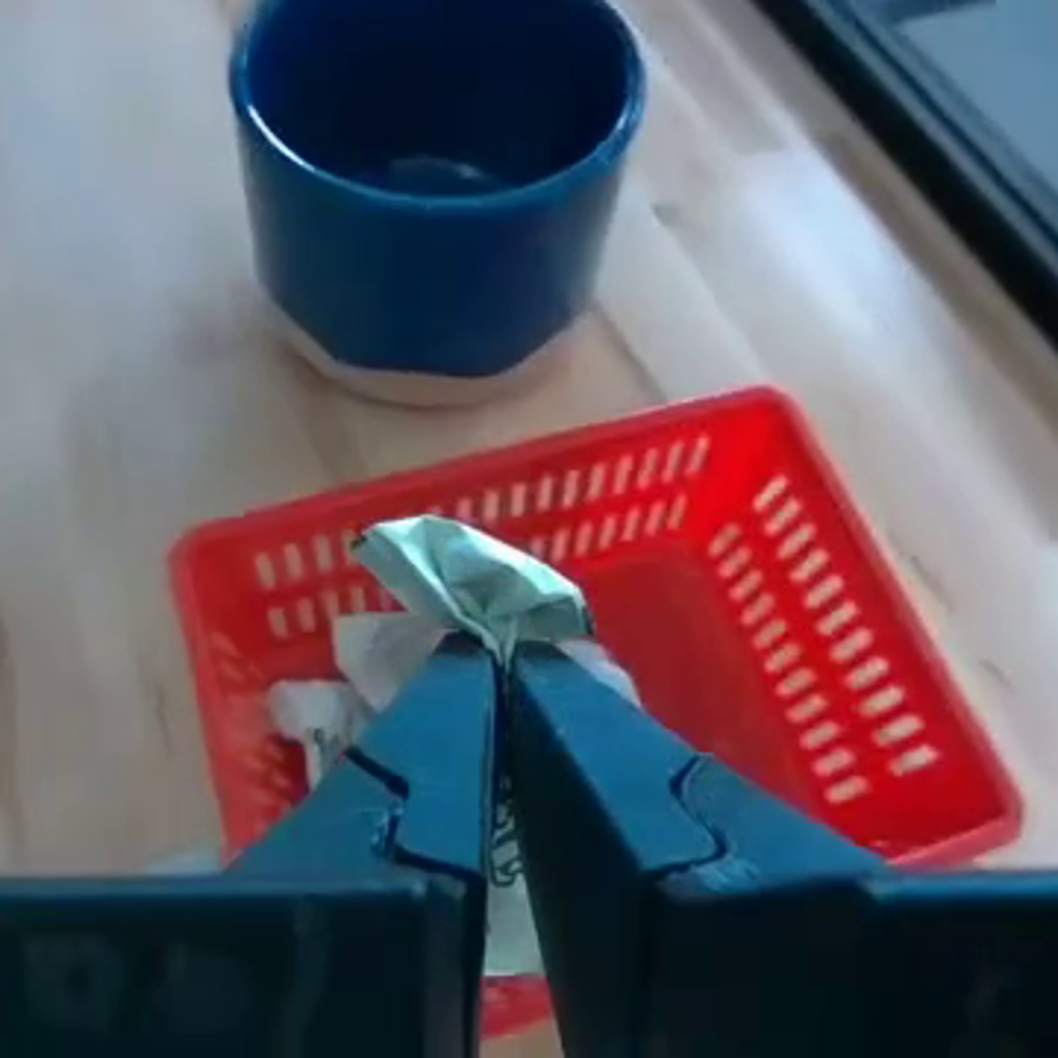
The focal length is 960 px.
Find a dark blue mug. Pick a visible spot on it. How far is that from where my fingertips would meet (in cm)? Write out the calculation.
Where the fingertips would meet: pixel (518, 688), depth: about 10.9 cm
Dark blue mug: pixel (436, 113), depth: about 30.4 cm
Ahead = object depth - fingertip depth = 30.4 - 10.9 = 19.5 cm
Right of the fingertips: about -0.7 cm
Down from the fingertips: about -14.9 cm
Total distance = sqrt(ahead^2 + right^2 + down^2) = sqrt(19.5^2 + (-0.7)^2 + (-14.9)^2) = 24.6 cm
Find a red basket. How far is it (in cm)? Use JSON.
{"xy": [677, 501], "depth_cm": 25.5}
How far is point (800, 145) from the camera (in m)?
0.35
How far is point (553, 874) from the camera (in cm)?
8.5
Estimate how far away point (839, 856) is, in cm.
6.1
